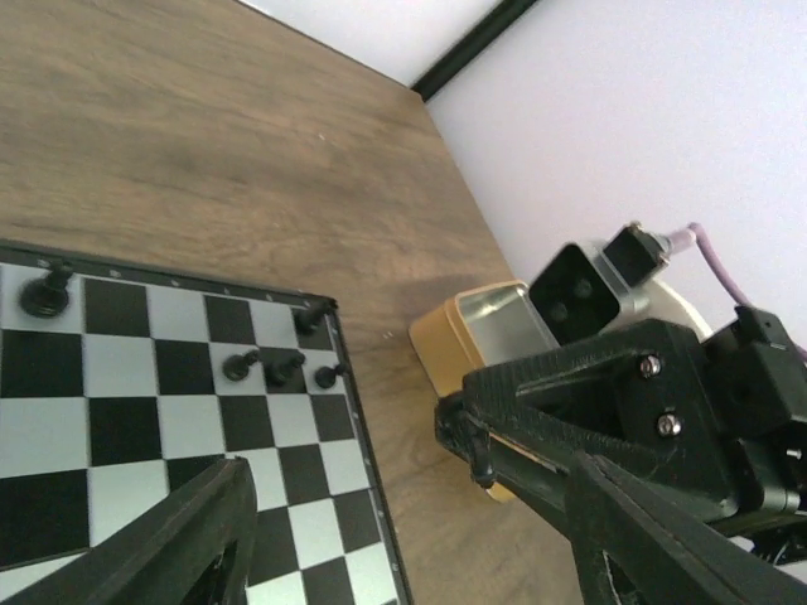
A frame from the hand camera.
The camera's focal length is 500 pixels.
How much jaw opening does the black pawn near (43, 296) require? Tell me briefly.

Close to 2cm.

Roughly how far is the black pawn near (43, 296) from the board near (121, 406) in the actual scene? Tell me briefly.

Roughly 6cm.

